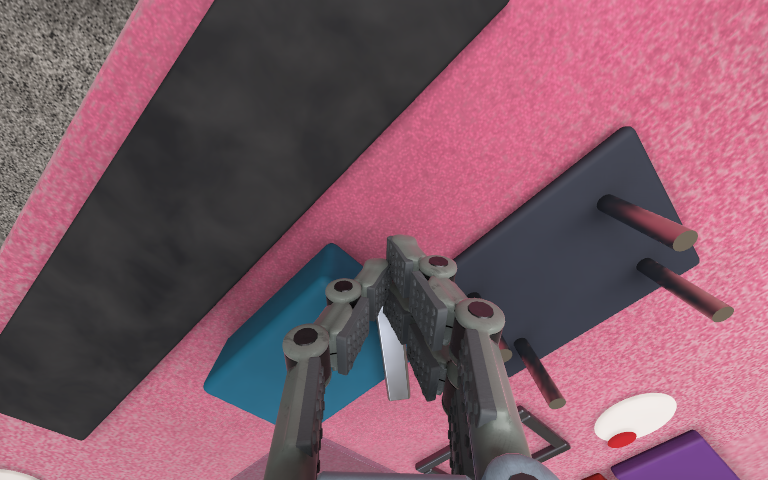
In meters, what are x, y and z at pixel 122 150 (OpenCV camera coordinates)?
(-0.149, -0.051, 0.168)

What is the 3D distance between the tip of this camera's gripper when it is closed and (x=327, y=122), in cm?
9.6

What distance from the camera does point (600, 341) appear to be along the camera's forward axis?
0.896ft

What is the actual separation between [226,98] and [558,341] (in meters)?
0.303

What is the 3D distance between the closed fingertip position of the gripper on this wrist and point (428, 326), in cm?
4.7

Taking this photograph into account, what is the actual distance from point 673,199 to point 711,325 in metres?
0.157

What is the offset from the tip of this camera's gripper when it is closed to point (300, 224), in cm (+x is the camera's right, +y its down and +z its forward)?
(-5.9, -3.1, 5.7)

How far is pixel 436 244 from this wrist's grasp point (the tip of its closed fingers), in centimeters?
8.1

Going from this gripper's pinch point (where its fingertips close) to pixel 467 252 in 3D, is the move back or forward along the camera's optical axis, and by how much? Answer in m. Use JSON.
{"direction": "forward", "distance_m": 0.067}

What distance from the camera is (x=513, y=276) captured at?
22.0 cm

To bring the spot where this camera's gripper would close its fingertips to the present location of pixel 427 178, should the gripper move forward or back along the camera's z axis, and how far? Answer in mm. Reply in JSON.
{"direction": "forward", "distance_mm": 47}

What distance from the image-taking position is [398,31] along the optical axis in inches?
5.88

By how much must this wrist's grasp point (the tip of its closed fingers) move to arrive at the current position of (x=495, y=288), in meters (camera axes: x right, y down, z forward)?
(0.083, 0.017, 0.080)

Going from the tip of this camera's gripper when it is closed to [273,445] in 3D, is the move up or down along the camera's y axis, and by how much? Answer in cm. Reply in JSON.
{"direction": "down", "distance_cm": 3.0}

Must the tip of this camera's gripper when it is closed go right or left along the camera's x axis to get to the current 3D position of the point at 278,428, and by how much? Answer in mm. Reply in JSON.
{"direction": "left", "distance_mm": 29}

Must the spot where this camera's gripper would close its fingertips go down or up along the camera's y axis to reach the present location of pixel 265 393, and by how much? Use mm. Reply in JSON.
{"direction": "down", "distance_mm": 86}

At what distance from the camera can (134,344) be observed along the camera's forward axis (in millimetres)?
234

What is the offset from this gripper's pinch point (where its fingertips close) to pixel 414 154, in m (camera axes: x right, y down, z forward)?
(0.017, -0.074, 0.040)

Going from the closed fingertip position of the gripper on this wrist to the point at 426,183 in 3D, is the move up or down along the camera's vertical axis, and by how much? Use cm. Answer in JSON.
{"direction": "up", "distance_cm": 5.7}

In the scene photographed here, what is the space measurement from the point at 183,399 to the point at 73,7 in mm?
1010
